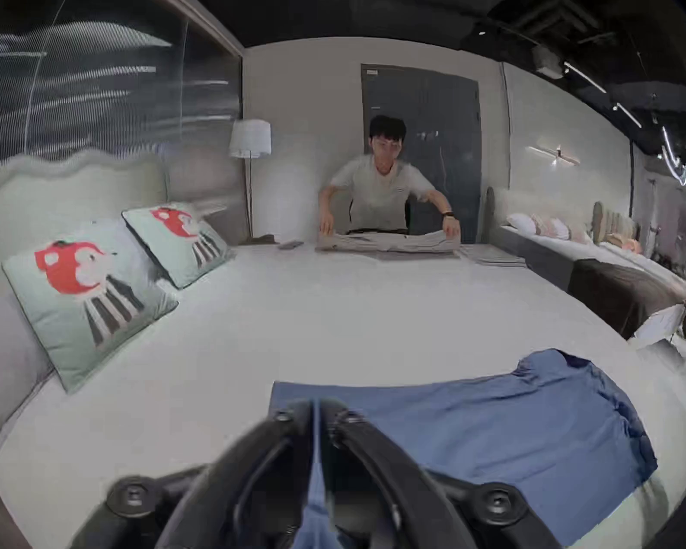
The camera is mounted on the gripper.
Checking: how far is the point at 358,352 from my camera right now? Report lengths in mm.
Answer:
451 millimetres.
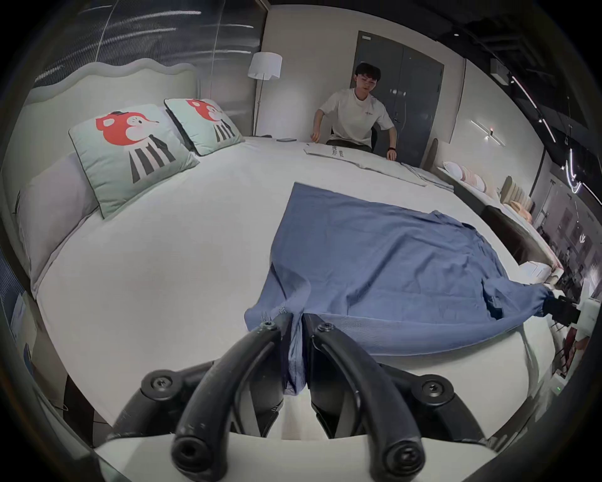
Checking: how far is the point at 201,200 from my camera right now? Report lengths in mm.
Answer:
375 millimetres.
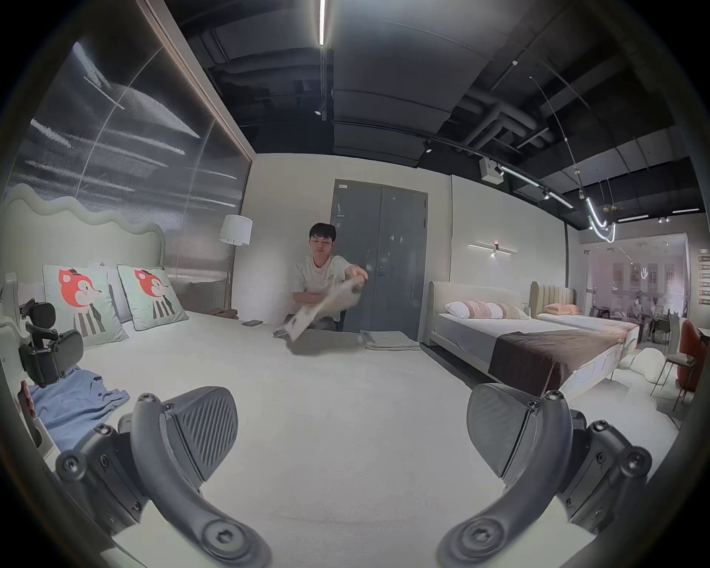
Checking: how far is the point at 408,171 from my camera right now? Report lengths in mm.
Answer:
2941 millimetres.
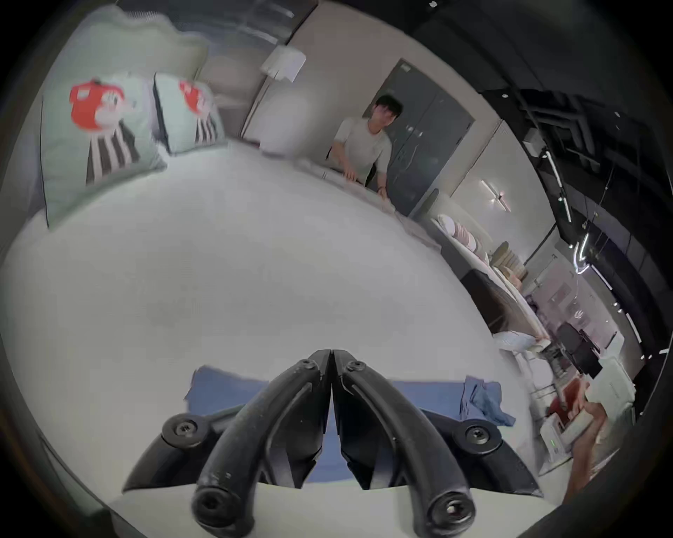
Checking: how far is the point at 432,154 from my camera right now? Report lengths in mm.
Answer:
2398 millimetres.
